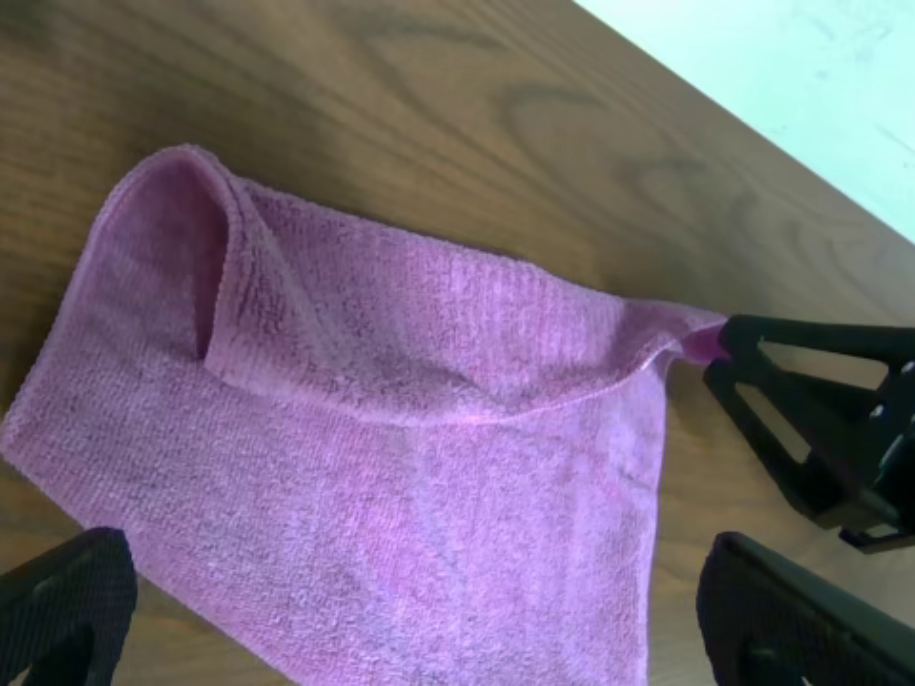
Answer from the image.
How far past the fingertips, in the pointing direction, is the cloth at (344, 406)? In centimetres, please. Round it.
12

Looking down from my wrist, is the cloth at (344, 406) off to my left?
Yes

